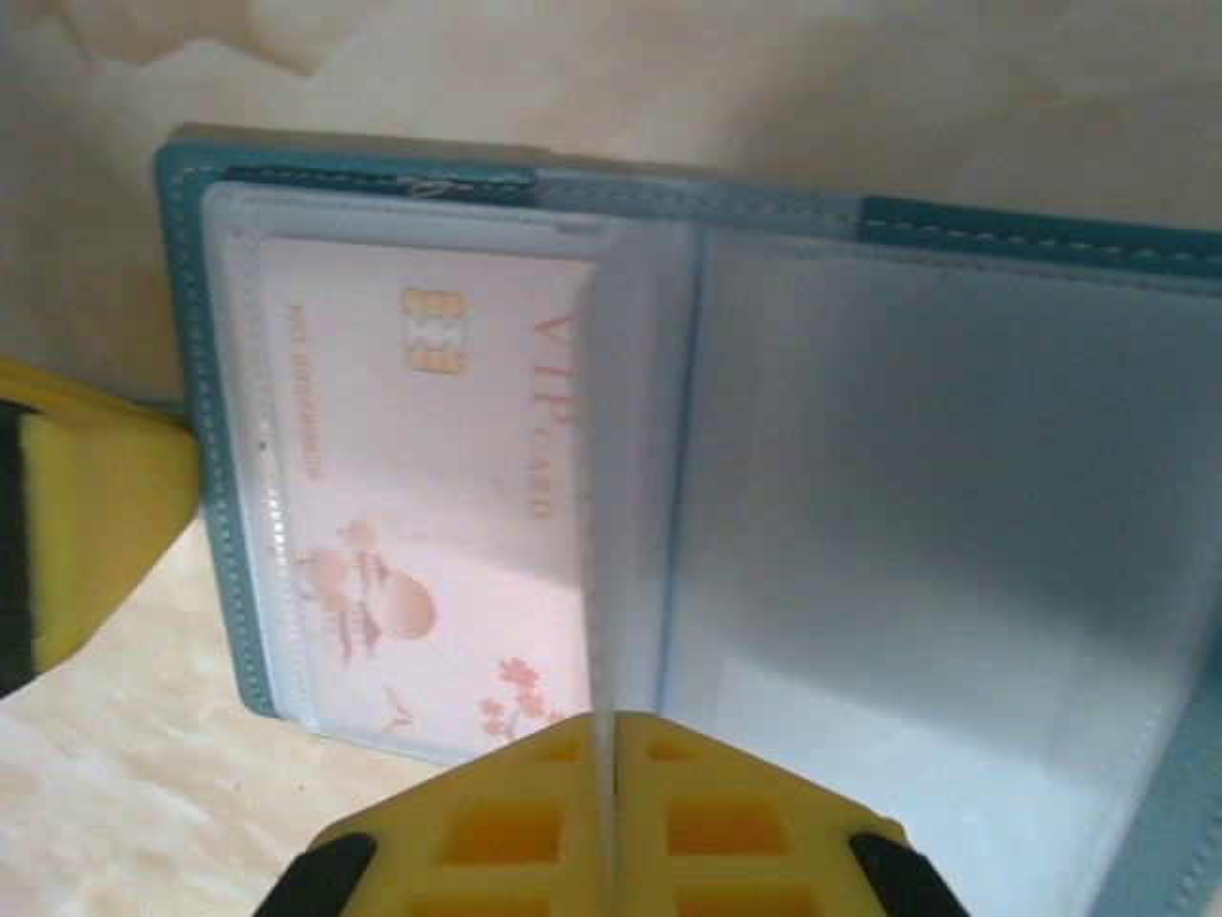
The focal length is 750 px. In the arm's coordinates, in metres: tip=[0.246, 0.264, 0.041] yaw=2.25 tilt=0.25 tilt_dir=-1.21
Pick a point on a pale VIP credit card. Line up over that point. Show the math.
Pale VIP credit card: at (417, 363)
Spot straight below the gripper: (657, 625)
Gap right in the image ≈ -0.037 m
Gap up in the image ≈ 0.040 m
Image right, in the arm's axes = (cos(yaw), sin(yaw)) = (cos(2.25), sin(2.25)) = (-0.628, 0.778)
Image up, in the arm's axes = (-sin(yaw), cos(yaw)) = (-0.778, -0.628)
Move = gap right · image right + gap up · image up = -0.037 · (-0.628, 0.778) + 0.040 · (-0.778, -0.628) = (-0.008, -0.054) m
New position = tip + move = (0.246, 0.264) + (-0.008, -0.054) = (0.238, 0.210) m
Length of the move = √((-0.008)² + (-0.054)²) = 0.055 m
Lined up to begin with (within 0.02 m)? 0.055 ≥ 0.02, so no
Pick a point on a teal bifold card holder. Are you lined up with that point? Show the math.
Teal bifold card holder: at (837, 486)
Spot straight below the gripper: (657, 625)
Gap right in the image ≈ 0.024 m
Gap up in the image ≈ 0.025 m
Image right, in the arm's axes = (cos(yaw), sin(yaw)) = (cos(2.25), sin(2.25)) = (-0.628, 0.778)
Image up, in the arm's axes = (-sin(yaw), cos(yaw)) = (-0.778, -0.628)
Move = gap right · image right + gap up · image up = 0.024 · (-0.628, 0.778) + 0.025 · (-0.778, -0.628) = (-0.035, 0.003) m
New position = tip + move = (0.246, 0.264) + (-0.035, 0.003) = (0.211, 0.267) m
Length of the move = √((-0.035)² + 0.003²) = 0.035 m
Lined up (within 0.02 m)? 0.035 ≥ 0.02, so no
